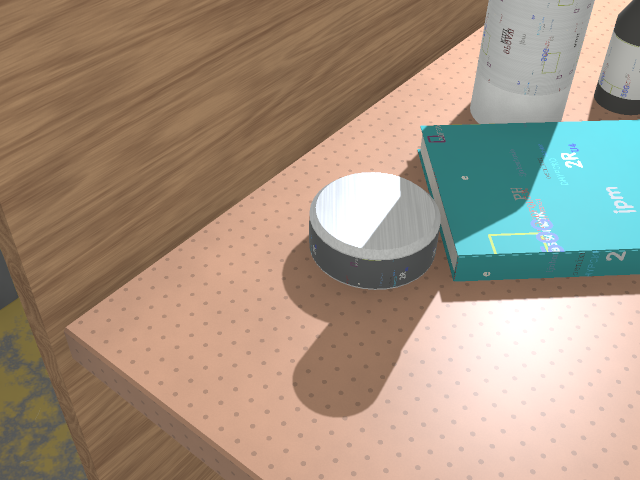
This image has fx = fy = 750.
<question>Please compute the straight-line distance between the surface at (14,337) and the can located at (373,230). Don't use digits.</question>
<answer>forty-five inches</answer>
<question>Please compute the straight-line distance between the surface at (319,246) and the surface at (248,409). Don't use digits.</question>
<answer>five inches</answer>
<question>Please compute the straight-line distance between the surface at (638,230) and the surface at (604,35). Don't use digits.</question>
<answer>thirteen inches</answer>
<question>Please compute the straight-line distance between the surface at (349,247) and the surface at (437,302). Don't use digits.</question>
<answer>three inches</answer>
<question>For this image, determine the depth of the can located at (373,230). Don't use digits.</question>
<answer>nineteen inches</answer>
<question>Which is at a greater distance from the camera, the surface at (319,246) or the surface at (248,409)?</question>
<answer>the surface at (319,246)</answer>
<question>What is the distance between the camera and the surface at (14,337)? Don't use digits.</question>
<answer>fifty-six inches</answer>
